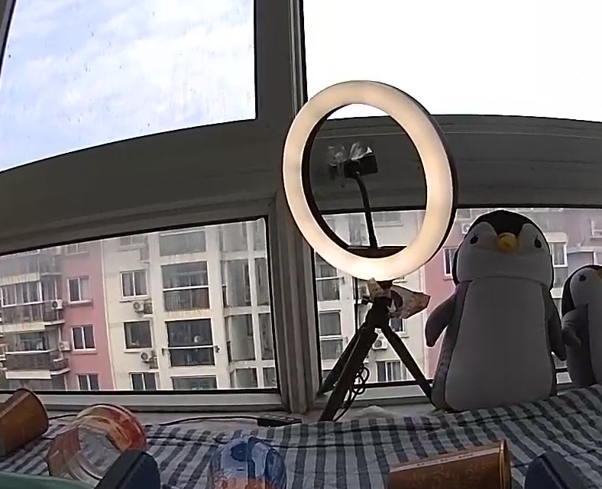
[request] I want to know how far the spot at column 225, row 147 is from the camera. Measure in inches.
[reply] Approximately 28.9 in
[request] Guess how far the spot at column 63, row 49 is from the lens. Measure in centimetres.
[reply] Approximately 82.3 cm
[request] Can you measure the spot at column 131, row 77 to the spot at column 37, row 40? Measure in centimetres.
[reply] Approximately 29.4 cm
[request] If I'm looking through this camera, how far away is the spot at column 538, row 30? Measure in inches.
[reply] Approximately 29.0 in
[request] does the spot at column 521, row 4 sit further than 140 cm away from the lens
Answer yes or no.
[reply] No
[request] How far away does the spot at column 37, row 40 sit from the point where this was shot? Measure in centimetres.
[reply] Approximately 83.5 cm
